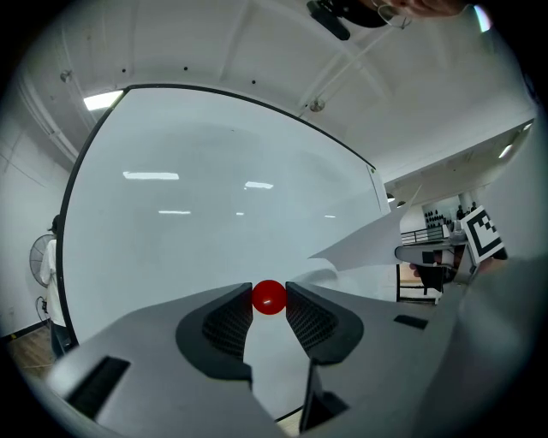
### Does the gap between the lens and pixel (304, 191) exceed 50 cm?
No.

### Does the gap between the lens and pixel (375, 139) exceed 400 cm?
No.

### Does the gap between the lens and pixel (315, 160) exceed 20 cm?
Yes.

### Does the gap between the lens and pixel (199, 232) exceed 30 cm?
No.

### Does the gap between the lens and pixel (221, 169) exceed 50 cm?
No.

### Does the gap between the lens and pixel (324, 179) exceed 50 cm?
No.

